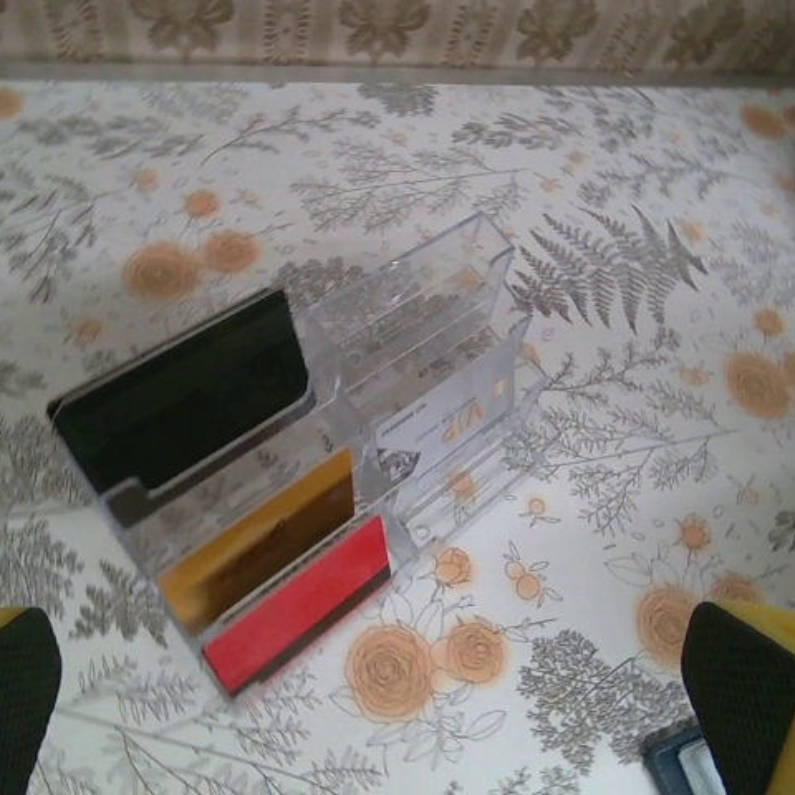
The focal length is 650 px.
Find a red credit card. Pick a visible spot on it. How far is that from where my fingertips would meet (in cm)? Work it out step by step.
Where the fingertips would meet: pixel (369, 634), depth ≈ 9.4 cm
Red credit card: pixel (287, 621), depth ≈ 25.6 cm
Forward = object depth - fingertip depth = 25.6 - 9.4 = 16.2 cm
Right of the fingertips ≈ -2.9 cm
Down from the fingertips ≈ 5.4 cm
Distance = sqrt(forward^2 + right^2 + down^2) = sqrt(16.2^2 + (-2.9)^2 + 5.4^2) = 17.3 cm
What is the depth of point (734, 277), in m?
0.44
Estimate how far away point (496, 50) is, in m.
0.50
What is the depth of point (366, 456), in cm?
27.0
